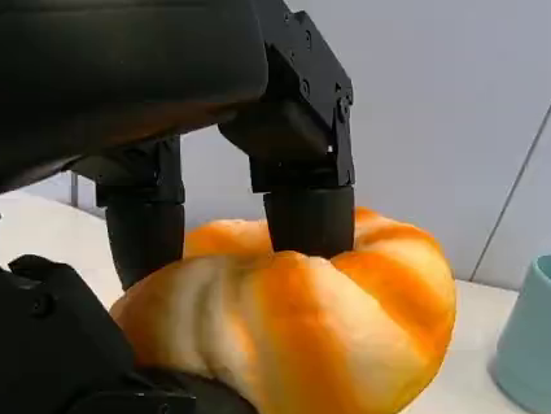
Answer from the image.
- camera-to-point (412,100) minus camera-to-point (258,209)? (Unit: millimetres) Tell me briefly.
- About -73 mm.
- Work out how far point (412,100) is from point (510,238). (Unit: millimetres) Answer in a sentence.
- It comes to 173 mm.
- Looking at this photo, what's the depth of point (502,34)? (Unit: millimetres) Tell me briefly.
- Around 402 mm.
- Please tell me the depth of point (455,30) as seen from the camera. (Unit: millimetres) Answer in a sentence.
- It's roughly 405 mm from the lens.
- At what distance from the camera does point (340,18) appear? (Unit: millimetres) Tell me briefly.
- Somewhere near 408 mm.
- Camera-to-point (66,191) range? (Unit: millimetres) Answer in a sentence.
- It's roughly 511 mm from the lens.
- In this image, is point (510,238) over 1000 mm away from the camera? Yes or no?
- No
